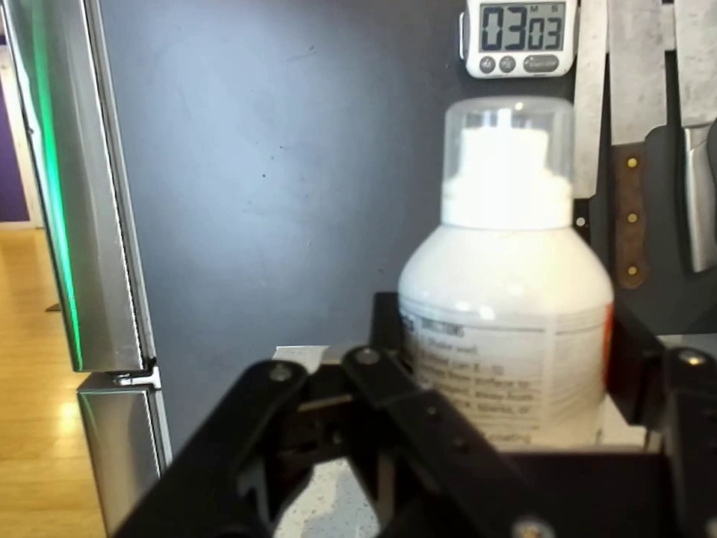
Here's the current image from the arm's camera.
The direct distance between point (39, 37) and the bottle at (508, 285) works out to 46 cm.
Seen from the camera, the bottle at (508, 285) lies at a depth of 12 cm.
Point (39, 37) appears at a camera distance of 44 cm.
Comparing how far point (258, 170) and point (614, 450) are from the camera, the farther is point (258, 170).
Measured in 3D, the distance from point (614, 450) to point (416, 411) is 4 cm.
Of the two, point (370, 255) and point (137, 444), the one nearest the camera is point (370, 255).
